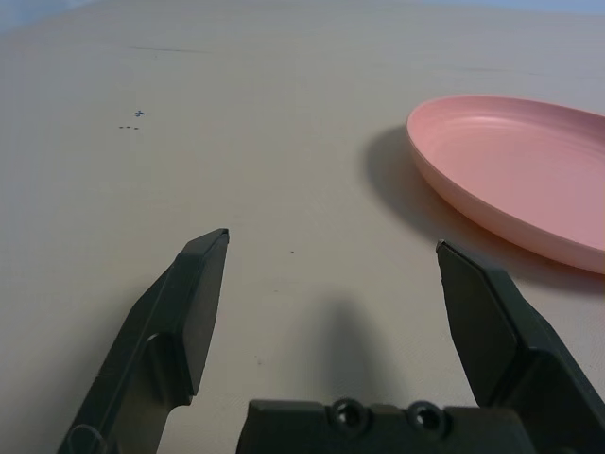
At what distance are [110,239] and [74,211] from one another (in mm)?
35

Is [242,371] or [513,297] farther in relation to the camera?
[242,371]

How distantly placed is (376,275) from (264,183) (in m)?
0.09

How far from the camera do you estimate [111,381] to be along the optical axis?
6.7cm

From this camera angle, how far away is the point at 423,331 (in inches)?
5.59

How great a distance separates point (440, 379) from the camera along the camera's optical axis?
0.13 m

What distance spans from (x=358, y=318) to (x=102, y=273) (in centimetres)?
10.9

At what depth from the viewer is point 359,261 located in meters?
0.17

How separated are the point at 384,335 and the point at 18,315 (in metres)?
0.14

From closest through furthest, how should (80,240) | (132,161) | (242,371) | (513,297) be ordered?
1. (513,297)
2. (242,371)
3. (80,240)
4. (132,161)

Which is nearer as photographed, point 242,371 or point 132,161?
point 242,371

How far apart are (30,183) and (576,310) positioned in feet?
0.92

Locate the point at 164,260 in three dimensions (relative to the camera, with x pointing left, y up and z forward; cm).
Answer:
(6.2, -1.4, 16.9)

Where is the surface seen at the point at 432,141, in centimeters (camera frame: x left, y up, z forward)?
(-8.8, 5.9, 25.1)

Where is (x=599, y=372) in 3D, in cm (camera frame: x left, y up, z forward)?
(-10.5, -5.0, 13.0)

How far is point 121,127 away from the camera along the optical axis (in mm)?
267

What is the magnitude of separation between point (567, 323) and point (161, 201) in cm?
19.5

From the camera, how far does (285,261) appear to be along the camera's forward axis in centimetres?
17.4

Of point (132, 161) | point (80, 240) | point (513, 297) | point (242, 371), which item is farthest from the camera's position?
point (132, 161)

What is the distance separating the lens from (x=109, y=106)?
291 millimetres

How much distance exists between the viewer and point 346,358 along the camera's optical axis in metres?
0.13

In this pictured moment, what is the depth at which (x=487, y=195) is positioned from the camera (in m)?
0.22

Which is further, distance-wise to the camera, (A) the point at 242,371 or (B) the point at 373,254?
(B) the point at 373,254
